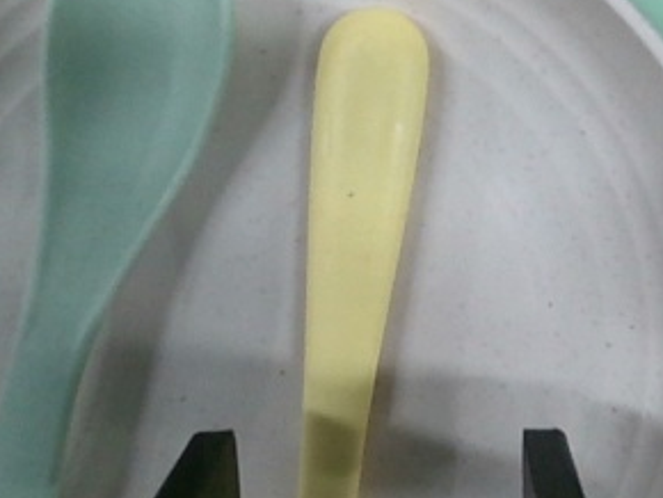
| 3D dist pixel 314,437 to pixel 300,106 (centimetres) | 6.8 |
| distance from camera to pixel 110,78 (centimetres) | 17.2 |
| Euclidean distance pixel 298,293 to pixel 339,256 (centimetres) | 1.5 |
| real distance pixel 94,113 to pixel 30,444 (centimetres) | 6.6 |
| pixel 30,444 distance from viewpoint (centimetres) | 18.4 |
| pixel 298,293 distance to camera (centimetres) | 19.0 |
